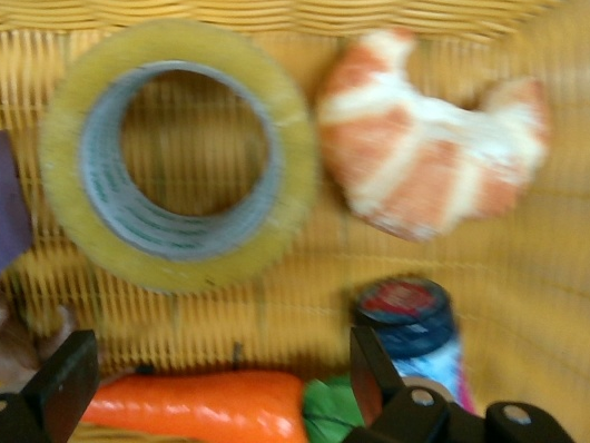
> Cutting the print down the middle and keeping only the left piece, would you still have most of the tape?
yes
> If the gripper is at the image centre, which way, right or left, must it move in the image to reach the tape?
left
